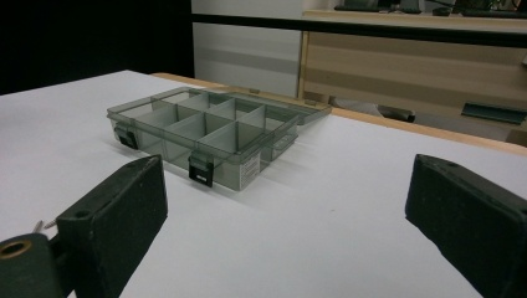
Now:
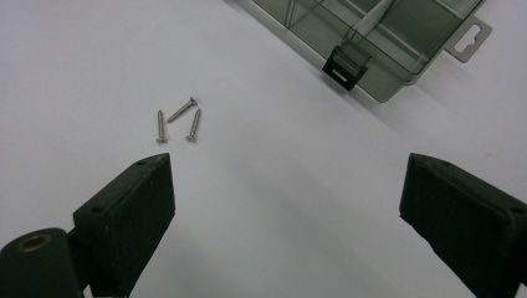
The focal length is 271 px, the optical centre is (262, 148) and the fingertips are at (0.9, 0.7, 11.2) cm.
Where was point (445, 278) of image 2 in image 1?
out of view
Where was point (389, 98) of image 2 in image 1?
[244, 187]
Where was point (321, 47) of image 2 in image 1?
[187, 165]
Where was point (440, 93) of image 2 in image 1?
[287, 180]
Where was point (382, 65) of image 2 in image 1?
[217, 157]
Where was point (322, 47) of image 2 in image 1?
[187, 164]
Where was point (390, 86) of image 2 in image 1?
[236, 174]
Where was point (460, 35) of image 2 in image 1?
[275, 139]
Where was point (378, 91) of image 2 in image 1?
[232, 182]
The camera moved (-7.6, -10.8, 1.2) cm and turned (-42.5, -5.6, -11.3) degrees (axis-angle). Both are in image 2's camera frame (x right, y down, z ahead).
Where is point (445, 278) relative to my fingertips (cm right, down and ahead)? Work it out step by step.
Same point in image 1: out of view, so can't triangulate
Depth: about 16.6 cm
Right of the camera: about 11.3 cm
Down from the camera: about 8.1 cm
Offset = (right, down, depth) - fingertips = (11.3, 8.1, 16.6) - (0.9, 0.7, 11.2) = (10.4, 7.4, 5.4) cm
Between the fingers? no
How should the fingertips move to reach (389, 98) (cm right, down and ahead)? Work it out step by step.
Same point in image 1: (244, 187)
Lens distortion: small
Without the rotation = (244, 187) rotated by (42.5, 5.6, 11.3) degrees = (286, -38)
Shift in y = -38 - 98 = -136 px
Pixels from centre = -38 - 148 = -186 px
Depth = (focal length * move down - pixels from centre * move ahead) / shift = (271 * (-10.8) - (-186) * 1.2) / (-136) = (-2926.8 - (-223.2)) / (-136) = -2703.6 / (-136) = 19.9 cm
Right of the camera = (x - centre x) * depth / focal length = (389 - 262) * 19.9 / 271 = 9.3 cm
Down from the camera = (y - centre y) * depth / focal length = (98 - 148) * 19.9 / 271 = -3.7 cm
Offset = (right, down, depth) - fingertips = (9.3, -3.7, 19.9) - (0.9, 0.7, 11.2) = (8.4, -4.4, 8.7) cm
Between the fingers? no
